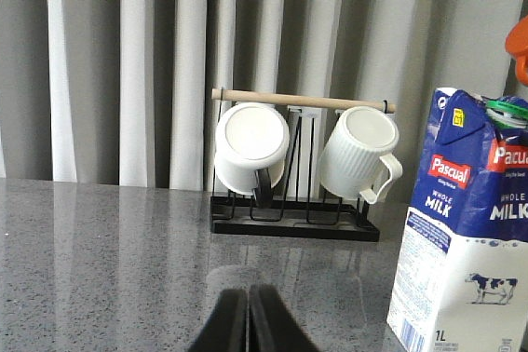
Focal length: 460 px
Planning a pinch grasp on the cup near (364, 137): how wide is it?
about 9.6 cm
